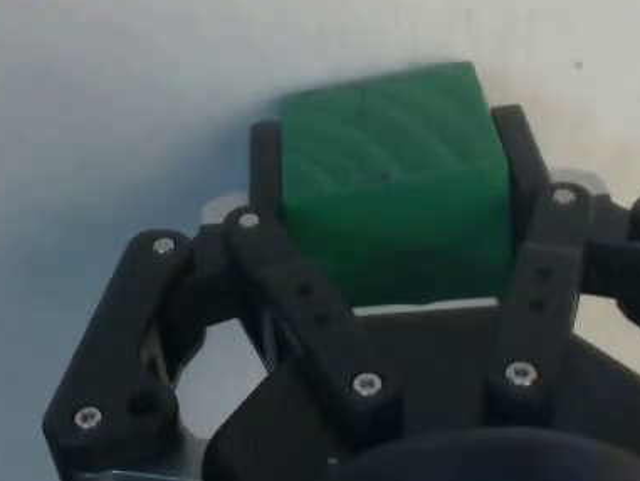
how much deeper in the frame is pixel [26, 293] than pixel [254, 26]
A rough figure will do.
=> 0.04 m.
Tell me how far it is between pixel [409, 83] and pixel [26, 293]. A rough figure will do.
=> 0.13 m.
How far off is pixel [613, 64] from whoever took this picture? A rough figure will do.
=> 0.27 m.
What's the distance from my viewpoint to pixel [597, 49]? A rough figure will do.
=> 0.27 m.
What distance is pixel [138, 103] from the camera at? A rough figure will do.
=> 0.27 m.
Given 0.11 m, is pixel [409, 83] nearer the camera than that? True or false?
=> False.
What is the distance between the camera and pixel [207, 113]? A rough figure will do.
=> 0.27 m.
